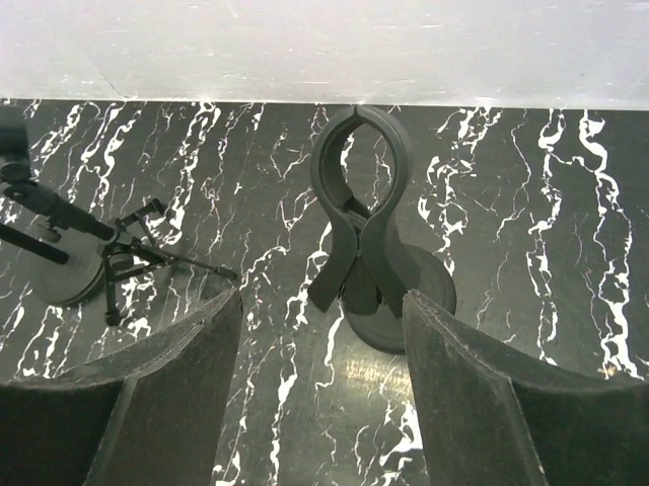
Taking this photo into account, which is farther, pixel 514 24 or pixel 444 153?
pixel 444 153

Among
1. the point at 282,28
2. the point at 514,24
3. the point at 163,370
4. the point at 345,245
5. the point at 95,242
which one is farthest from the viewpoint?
the point at 95,242

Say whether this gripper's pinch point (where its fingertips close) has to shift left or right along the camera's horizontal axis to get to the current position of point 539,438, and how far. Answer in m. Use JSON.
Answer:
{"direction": "right", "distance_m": 0.032}

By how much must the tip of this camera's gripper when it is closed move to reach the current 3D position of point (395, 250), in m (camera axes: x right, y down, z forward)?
(0.036, -0.018, 0.045)

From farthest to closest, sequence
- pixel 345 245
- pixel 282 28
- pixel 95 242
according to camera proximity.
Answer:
pixel 95 242, pixel 282 28, pixel 345 245

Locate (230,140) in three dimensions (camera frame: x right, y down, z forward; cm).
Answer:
(-12.5, -14.2, 52.6)

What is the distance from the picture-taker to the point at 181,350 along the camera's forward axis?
88 mm

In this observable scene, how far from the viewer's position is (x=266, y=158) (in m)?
0.501

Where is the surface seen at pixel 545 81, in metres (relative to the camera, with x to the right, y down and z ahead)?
(0.231, -0.174, 0.413)

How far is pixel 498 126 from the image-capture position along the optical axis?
442 millimetres

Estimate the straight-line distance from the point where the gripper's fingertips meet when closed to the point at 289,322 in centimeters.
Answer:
27.6

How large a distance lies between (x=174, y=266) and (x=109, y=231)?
0.347 feet

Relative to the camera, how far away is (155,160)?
54.4cm

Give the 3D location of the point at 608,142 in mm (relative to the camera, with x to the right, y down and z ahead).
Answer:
(294, -109, 406)

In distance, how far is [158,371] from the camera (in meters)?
0.076

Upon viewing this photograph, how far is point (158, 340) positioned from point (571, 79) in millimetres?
468

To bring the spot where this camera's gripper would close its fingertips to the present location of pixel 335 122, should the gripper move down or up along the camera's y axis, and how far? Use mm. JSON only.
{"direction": "up", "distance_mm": 73}

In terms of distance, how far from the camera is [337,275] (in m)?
0.190

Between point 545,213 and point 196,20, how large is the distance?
0.427 m

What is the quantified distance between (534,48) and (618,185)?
15.8cm

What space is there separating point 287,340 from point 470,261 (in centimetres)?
20.1

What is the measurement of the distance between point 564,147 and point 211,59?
0.420 meters

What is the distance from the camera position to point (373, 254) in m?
0.182

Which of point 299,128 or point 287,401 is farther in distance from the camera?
point 299,128

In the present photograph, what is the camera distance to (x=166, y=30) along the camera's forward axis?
463 mm

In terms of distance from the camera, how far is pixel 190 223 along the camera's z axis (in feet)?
1.615

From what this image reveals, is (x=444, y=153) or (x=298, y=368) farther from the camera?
(x=444, y=153)
